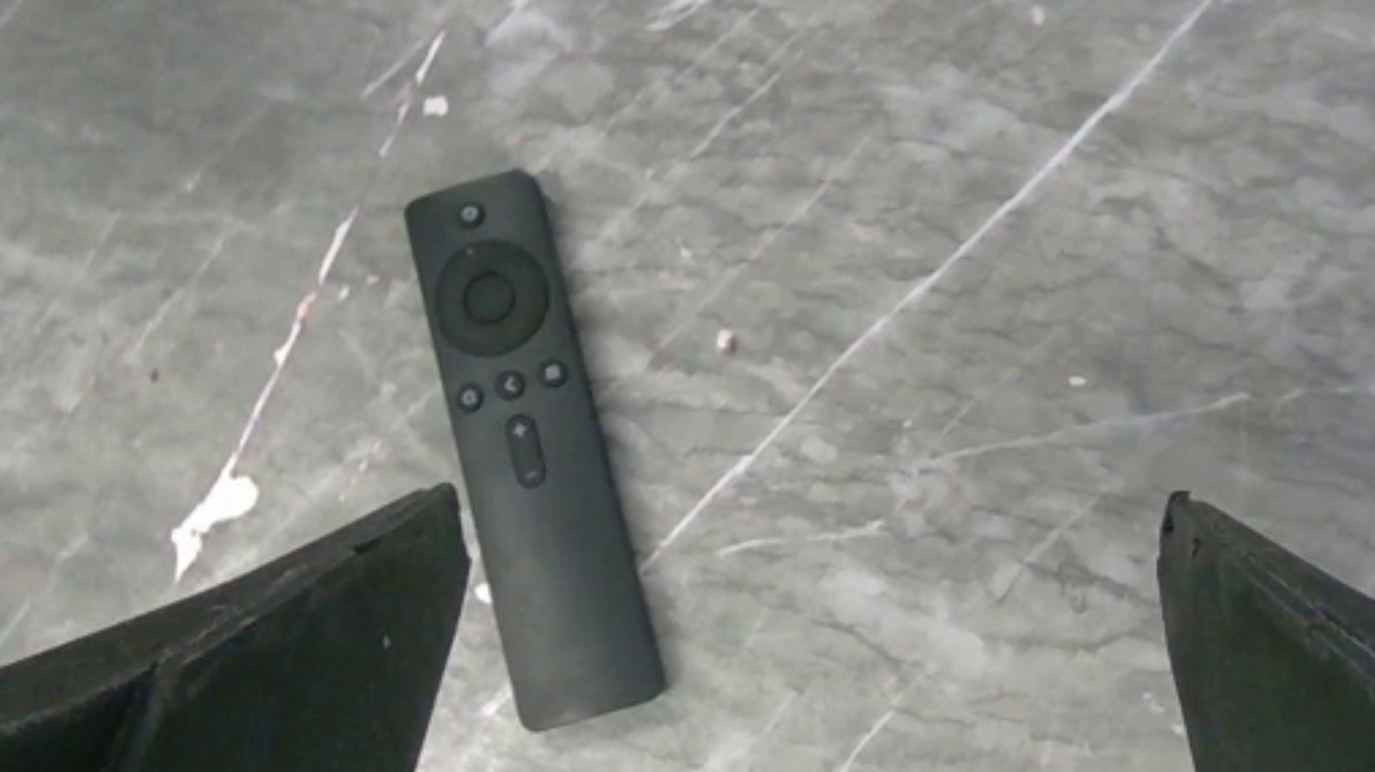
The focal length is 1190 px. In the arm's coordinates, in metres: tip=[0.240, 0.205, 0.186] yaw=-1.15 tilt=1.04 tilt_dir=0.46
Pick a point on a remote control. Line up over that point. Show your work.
Remote control: pixel (544, 500)
Going straight down, the gripper lands at: (879, 550)
Gap right in the picture ≈ -0.089 m
Gap up in the picture ≈ 0.012 m
Picture right, in the arm's axes = (cos(yaw), sin(yaw)) = (cos(-1.15), sin(-1.15)) = (0.408, -0.913)
Picture up, in the arm's axes = (-sin(yaw), cos(yaw)) = (0.913, 0.408)
Move = gap right · picture right + gap up · picture up = -0.089 · (0.408, -0.913) + 0.012 · (0.913, 0.408) = (-0.025, 0.086) m
New position = tip + move = (0.240, 0.205) + (-0.025, 0.086) = (0.215, 0.291) m
Distance to move = √((-0.025)² + 0.086²) = 0.090 m
Already lined up (within 0.02 m)? 0.090 ≥ 0.02, so no
